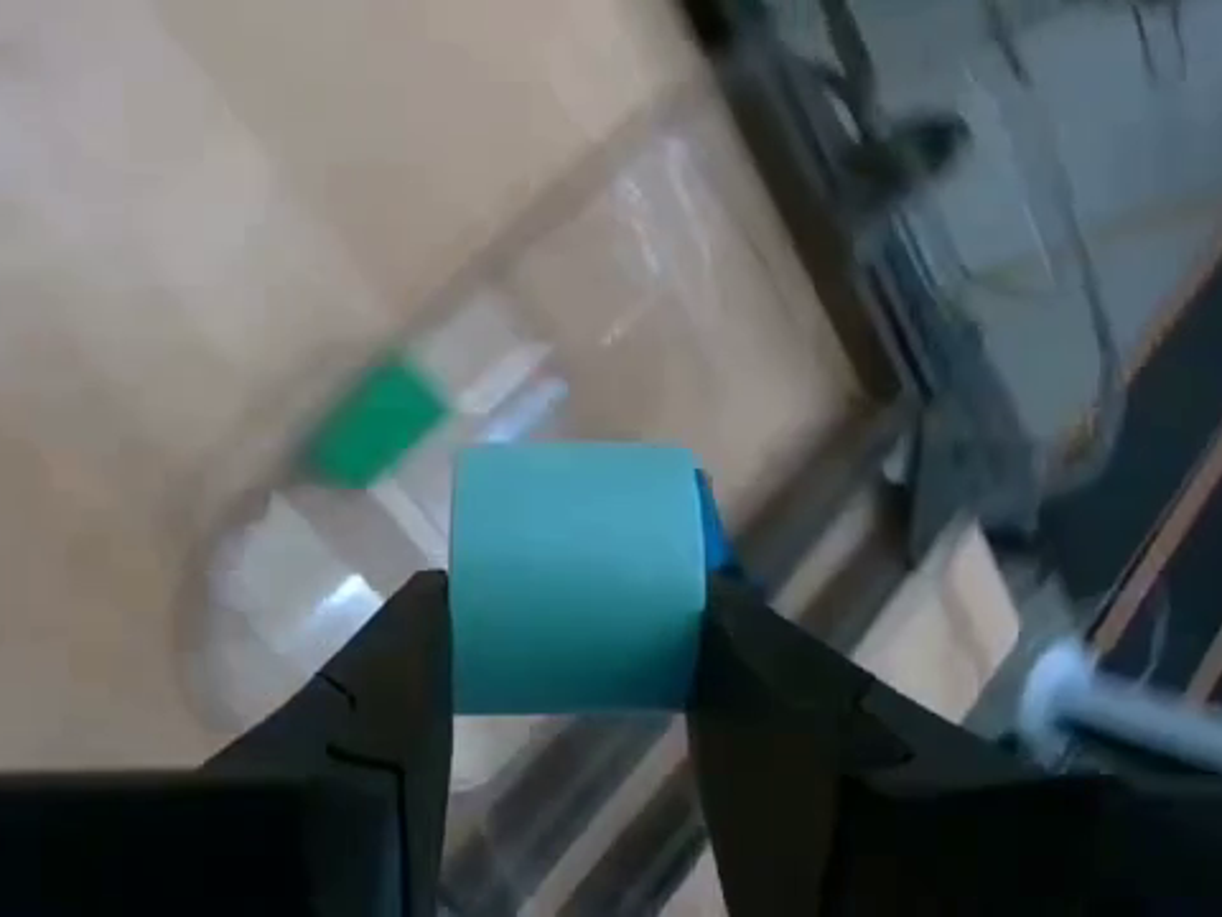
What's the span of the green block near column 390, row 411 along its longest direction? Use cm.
4.0

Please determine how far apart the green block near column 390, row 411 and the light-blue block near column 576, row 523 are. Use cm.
14.1

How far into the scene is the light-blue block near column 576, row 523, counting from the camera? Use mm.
97

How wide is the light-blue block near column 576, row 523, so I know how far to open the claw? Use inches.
1.1

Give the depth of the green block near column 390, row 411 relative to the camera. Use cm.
23.0

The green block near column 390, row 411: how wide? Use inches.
0.9

